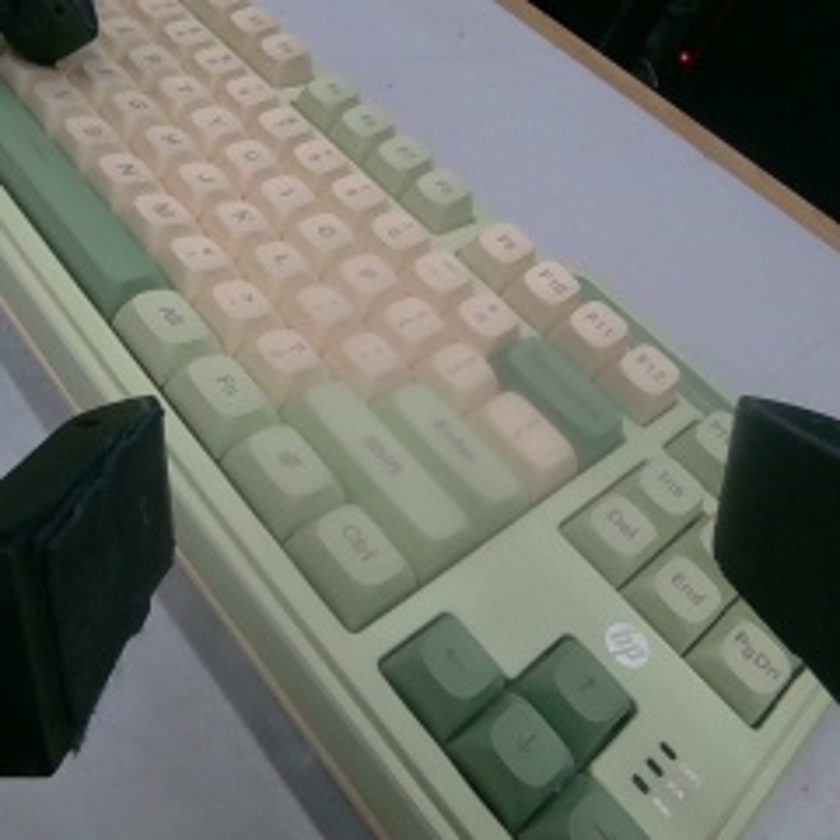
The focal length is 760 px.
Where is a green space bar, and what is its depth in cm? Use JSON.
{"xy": [103, 257], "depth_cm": 18.4}
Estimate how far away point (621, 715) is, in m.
0.147
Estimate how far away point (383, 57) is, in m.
0.384
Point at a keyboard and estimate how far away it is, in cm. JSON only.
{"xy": [449, 432], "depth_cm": 17.8}
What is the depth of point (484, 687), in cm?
13.9
